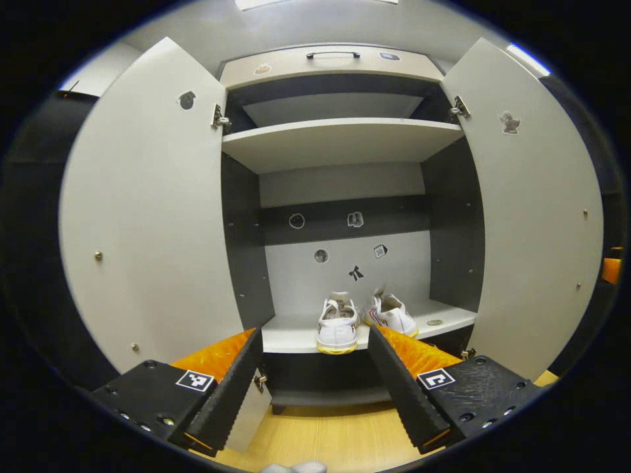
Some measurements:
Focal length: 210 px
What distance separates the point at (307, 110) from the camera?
about 0.498 metres
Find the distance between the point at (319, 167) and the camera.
about 0.565 metres
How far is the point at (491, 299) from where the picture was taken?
about 0.277 metres
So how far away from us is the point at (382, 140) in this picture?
about 0.397 metres
